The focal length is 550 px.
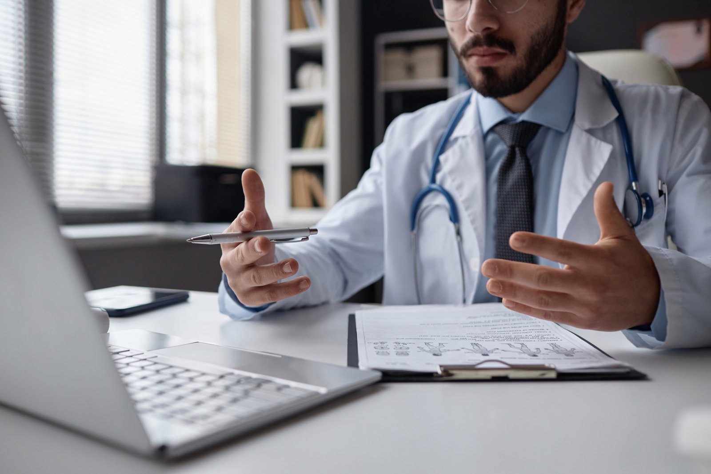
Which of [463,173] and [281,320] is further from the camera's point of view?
[463,173]

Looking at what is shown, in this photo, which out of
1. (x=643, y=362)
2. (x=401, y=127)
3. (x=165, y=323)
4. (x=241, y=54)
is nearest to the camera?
(x=643, y=362)

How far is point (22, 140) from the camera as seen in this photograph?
207cm

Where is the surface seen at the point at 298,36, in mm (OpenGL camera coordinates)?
(-344, 1207, -3326)

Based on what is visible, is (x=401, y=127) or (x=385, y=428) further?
(x=401, y=127)

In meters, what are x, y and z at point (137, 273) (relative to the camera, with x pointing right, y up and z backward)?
(-0.84, -0.14, -2.12)

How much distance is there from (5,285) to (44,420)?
115 millimetres

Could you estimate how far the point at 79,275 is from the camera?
0.33 m

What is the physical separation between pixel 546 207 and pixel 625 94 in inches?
13.2

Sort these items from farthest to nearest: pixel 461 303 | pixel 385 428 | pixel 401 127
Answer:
pixel 401 127, pixel 461 303, pixel 385 428

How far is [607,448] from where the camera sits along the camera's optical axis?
1.27 ft

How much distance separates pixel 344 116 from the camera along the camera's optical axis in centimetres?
336

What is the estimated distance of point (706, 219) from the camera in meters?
0.99

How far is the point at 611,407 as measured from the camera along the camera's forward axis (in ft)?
1.53

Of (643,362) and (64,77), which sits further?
(64,77)

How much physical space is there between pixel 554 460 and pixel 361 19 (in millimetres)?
3930

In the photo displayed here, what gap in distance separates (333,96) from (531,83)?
6.80 ft

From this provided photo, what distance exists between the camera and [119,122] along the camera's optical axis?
2586 mm

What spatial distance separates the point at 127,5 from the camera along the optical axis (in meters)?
2.66

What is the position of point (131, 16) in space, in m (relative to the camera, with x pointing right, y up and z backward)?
(-1.08, 1.07, -2.67)

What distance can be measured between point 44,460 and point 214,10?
3.27 m

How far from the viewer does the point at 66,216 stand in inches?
91.5

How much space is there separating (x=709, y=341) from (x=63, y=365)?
2.33 feet
